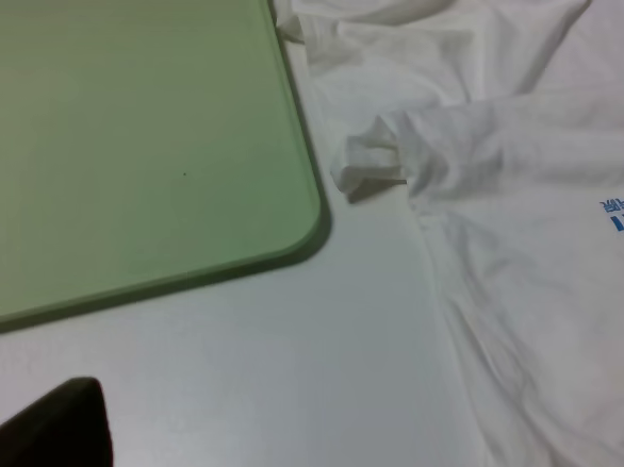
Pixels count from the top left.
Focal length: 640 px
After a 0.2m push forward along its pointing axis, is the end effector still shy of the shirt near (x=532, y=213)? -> Yes
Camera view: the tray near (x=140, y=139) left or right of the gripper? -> Left
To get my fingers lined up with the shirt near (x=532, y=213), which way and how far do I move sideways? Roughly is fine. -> 12cm to the right
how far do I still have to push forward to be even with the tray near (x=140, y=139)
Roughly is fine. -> 35cm
